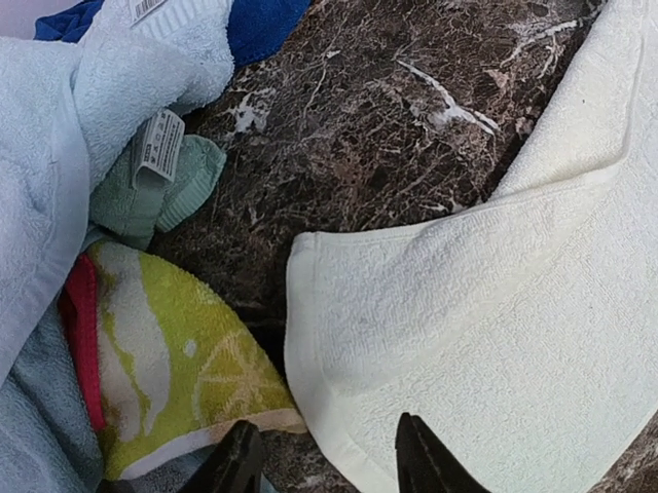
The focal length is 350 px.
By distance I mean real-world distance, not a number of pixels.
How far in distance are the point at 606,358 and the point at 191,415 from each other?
7.62 inches

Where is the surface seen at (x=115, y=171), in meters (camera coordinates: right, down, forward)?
(-0.089, -0.034, 0.134)

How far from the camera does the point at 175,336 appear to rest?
0.464ft

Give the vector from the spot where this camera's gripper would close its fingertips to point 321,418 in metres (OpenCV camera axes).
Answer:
(-0.002, 0.020, 0.048)

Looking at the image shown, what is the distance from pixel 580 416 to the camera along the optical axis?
0.426 feet

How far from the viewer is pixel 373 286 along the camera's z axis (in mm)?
156

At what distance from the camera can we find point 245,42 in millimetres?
186

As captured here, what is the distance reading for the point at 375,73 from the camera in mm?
186

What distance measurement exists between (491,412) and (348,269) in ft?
0.32

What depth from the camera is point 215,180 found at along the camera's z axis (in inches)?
7.09

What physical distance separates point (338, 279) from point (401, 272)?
0.094ft

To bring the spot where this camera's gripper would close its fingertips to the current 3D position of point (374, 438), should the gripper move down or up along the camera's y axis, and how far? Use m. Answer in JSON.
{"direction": "down", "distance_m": 0.031}

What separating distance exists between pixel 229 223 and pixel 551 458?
0.21 metres

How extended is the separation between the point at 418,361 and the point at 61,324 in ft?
0.53

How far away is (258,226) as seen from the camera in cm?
18.2

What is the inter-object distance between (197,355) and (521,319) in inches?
5.64

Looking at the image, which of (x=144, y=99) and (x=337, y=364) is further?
(x=337, y=364)

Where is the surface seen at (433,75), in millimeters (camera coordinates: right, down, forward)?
(66, -100, 181)

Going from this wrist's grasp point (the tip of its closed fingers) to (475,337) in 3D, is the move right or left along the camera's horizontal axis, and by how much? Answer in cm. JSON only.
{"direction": "right", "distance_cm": 6.7}

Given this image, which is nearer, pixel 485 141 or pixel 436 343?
pixel 436 343

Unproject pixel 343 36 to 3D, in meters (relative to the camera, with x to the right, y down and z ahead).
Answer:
(0.015, -0.133, 0.194)

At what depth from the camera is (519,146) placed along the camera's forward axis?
167 mm

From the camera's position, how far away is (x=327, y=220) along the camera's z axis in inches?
6.95

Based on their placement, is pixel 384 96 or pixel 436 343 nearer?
pixel 436 343

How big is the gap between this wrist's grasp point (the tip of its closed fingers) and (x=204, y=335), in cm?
6.9
